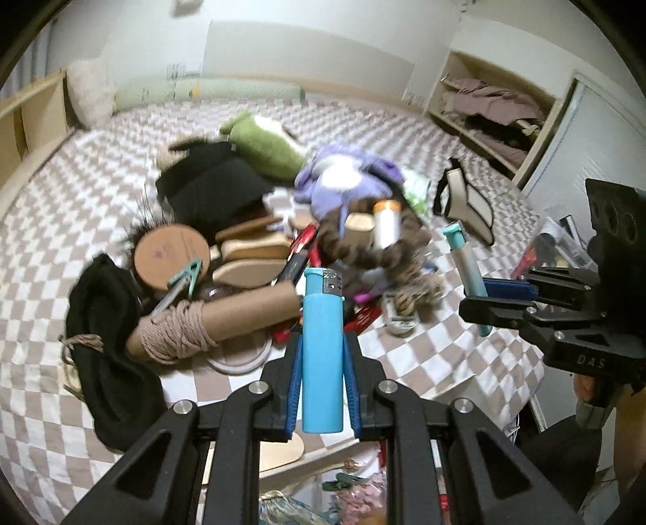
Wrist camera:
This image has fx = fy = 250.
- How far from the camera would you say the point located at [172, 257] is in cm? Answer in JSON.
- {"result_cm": 25.6}
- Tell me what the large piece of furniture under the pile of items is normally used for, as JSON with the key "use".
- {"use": "sleeping"}
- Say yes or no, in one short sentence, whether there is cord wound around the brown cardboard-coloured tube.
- Yes, there is cord wound around the tube.
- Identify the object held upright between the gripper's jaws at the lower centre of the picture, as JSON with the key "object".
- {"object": "blue lighter"}
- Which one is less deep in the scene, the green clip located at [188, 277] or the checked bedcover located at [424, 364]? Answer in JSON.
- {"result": "green clip"}
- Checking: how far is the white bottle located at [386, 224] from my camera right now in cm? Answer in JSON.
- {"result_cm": 34.5}
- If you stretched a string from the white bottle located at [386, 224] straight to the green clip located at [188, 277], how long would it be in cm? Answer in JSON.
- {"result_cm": 27.1}
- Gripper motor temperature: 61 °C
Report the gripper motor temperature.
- 61 °C
